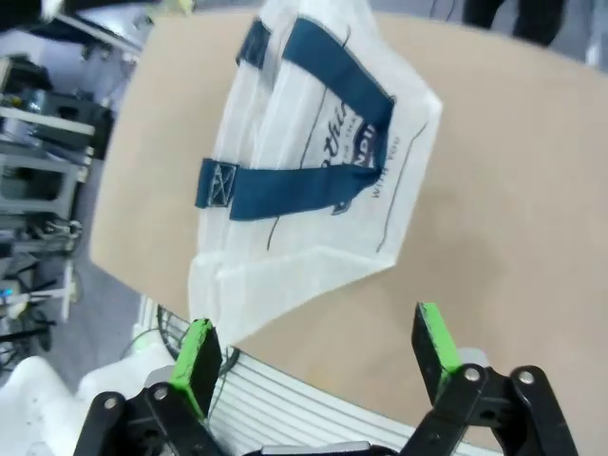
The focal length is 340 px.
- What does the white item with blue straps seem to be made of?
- woven fabric or plastic
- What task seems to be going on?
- robot gripper handling a bag
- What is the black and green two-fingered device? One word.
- gripper
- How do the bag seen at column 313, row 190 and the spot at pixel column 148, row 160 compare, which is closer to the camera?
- the bag seen at column 313, row 190
